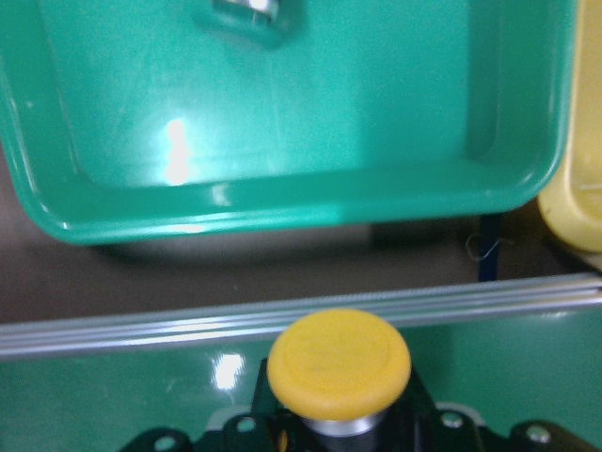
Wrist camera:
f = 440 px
pixel 2,40 camera depth:
9 in
3D distance between pixel 252,216 and pixel 503,38:
7 in
lens-to-pixel 252,216 distance:
9 in
pixel 3,290 depth estimate:
11 in
measured depth of pixel 503,38:
9 in
pixel 180,173 camera range:
10 in
pixel 438,45 camera depth:
10 in
sensor-to-pixel 251,93 distance:
10 in
